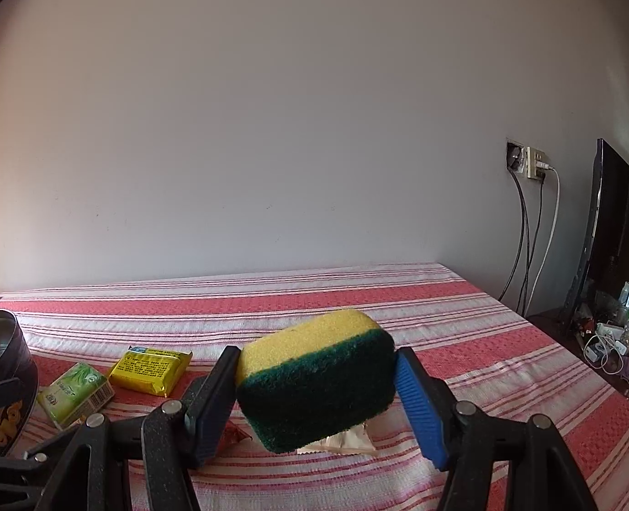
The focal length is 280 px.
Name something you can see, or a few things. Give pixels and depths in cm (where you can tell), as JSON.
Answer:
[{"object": "screen", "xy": [611, 247]}, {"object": "yellow-and-green sponge", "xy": [316, 381], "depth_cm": 9.4}, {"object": "bed", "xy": [520, 402], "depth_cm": 17.8}]

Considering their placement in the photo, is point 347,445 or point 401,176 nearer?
point 347,445

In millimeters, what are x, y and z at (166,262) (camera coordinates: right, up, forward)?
(-273, -9, 467)

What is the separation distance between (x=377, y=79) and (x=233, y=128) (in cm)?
27.4

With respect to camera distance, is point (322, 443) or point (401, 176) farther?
point (401, 176)

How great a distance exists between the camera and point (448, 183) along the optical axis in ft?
1.709

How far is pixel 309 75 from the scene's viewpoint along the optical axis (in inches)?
16.44

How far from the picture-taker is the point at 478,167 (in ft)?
1.720

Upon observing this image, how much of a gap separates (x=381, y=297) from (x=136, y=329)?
1.133ft

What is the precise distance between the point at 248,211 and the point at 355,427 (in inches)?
15.39

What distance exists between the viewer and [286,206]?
48.1cm

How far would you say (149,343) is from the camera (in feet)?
0.908

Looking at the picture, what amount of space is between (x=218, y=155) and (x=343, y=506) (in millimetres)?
484

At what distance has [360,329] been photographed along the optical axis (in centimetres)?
10.6

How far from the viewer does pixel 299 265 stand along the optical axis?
515mm

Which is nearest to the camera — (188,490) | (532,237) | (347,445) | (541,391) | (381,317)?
(188,490)

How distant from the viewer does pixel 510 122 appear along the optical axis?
1.663 ft

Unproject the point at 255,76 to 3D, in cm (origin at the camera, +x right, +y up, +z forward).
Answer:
(-10.0, 31.0, 40.2)
